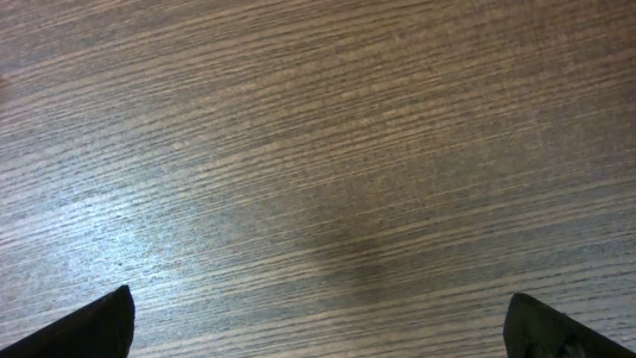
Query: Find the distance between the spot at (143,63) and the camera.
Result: approximately 0.164 m
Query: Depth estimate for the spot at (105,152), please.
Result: approximately 0.166 m
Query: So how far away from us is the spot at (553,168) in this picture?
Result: approximately 0.141 m
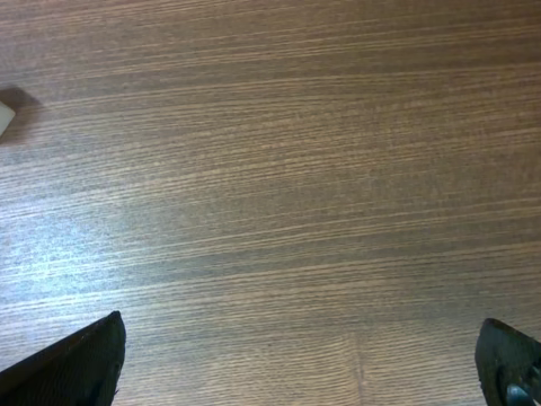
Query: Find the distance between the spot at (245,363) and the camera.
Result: approximately 0.232 m
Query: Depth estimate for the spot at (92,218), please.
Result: approximately 0.252 m
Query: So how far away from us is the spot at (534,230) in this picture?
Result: approximately 0.219 m
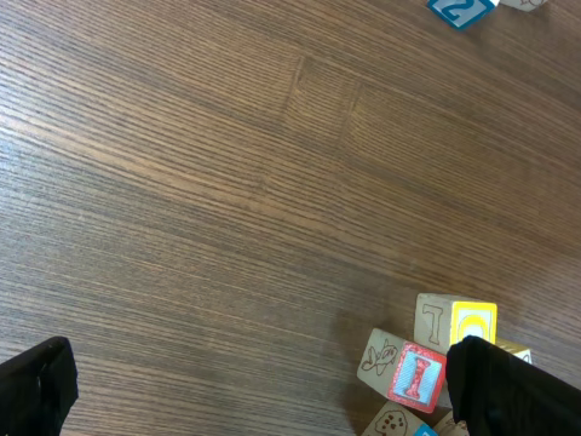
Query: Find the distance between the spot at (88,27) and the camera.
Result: approximately 0.187 m
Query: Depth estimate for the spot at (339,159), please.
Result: approximately 0.227 m
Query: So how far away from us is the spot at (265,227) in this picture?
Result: approximately 0.211 m
